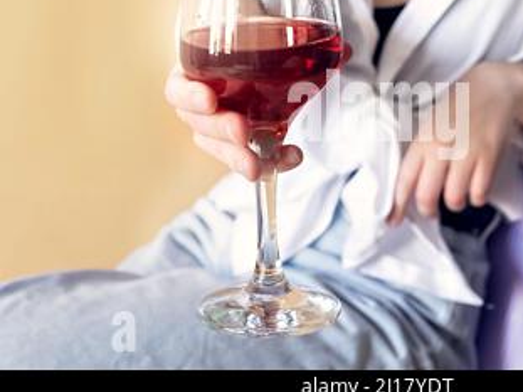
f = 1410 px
Length of the glass foot (longest side) (cm)? -> 7.6 cm
